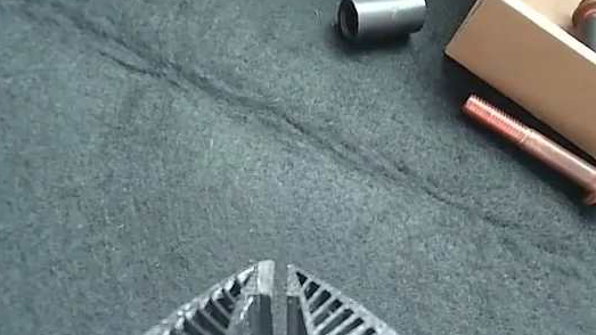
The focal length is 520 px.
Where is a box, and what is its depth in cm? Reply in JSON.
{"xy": [561, 65], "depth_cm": 21.1}
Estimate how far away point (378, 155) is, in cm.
21.4
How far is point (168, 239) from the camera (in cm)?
17.9
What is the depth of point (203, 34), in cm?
21.3
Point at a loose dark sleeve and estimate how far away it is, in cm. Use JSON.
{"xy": [382, 15], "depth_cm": 22.2}
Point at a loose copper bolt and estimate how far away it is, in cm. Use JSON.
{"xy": [545, 148], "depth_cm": 22.7}
